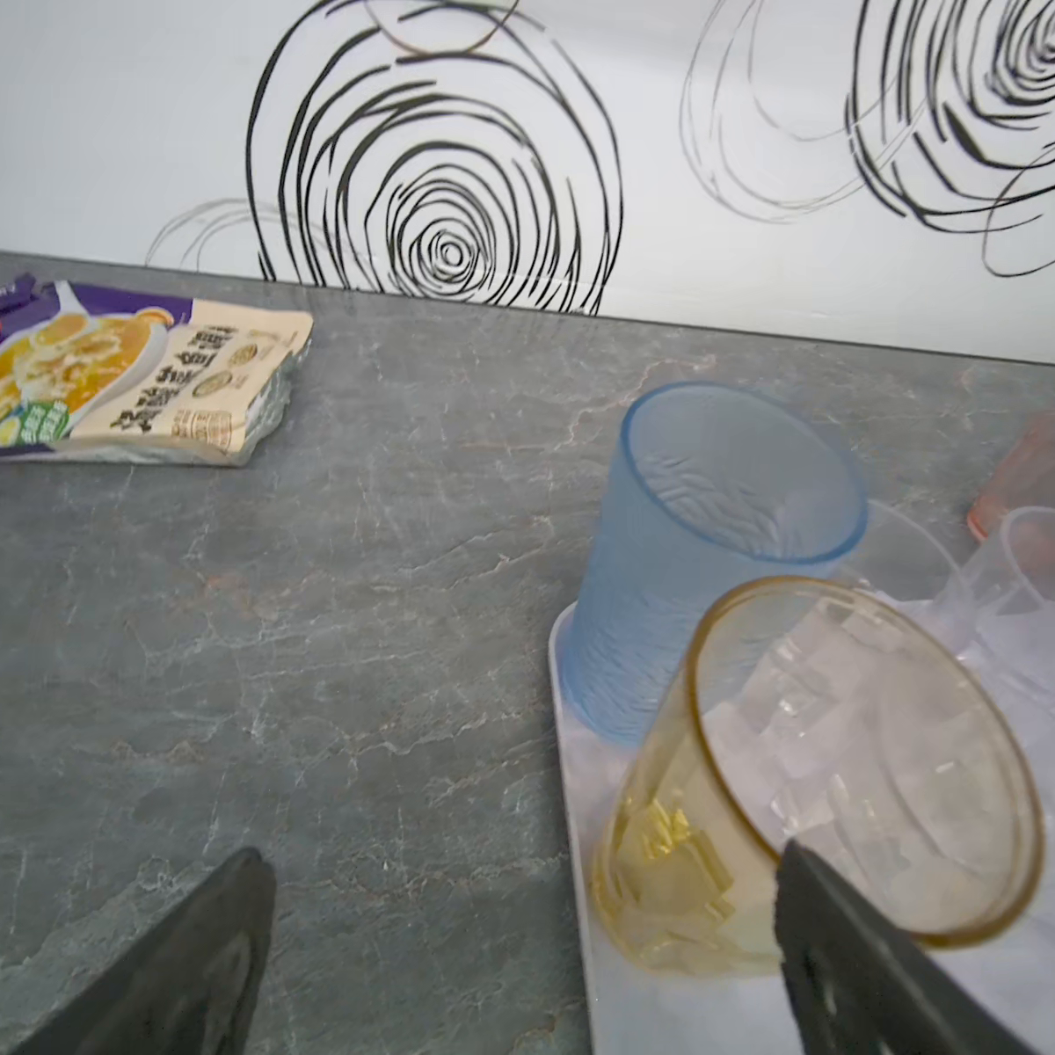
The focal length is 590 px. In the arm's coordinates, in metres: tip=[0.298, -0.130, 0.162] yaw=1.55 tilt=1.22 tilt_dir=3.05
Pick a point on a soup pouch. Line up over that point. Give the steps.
Soup pouch: pixel (59, 371)
Where the gripper would land: (446, 1004)
Offset right in the picture ≈ -0.253 m
Offset up in the picture ≈ 0.275 m
Picture right, in the arm's axes = (cos(yaw), sin(yaw)) = (cos(1.55), sin(1.55)) = (0.021, 1.000)
Picture up, in the arm's axes = (-sin(yaw), cos(yaw)) = (-1.000, 0.021)
Move = offset right * picture right + offset up * picture up = -0.253 * (0.021, 1.000) + 0.275 * (-1.000, 0.021) = (-0.280, -0.247) m
Goal = tip + move = (0.298, -0.130) + (-0.280, -0.247) = (0.018, -0.377) m
Distance to move = sqrt((-0.280)^2 + (-0.247)^2) = 0.373 m
Lined up before moving (within 0.02 m)? 0.373 >= 0.02, so no
